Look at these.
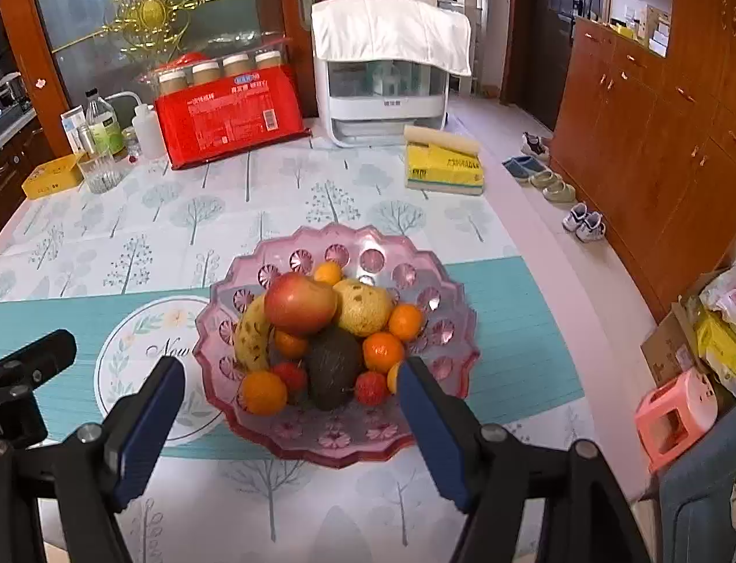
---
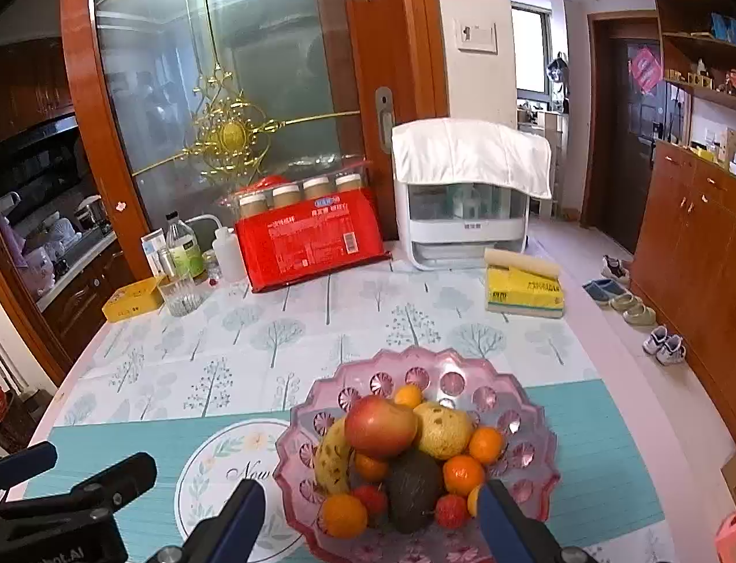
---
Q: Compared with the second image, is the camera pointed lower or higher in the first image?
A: lower
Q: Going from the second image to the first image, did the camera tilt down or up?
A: down
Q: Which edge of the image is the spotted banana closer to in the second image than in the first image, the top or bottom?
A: bottom
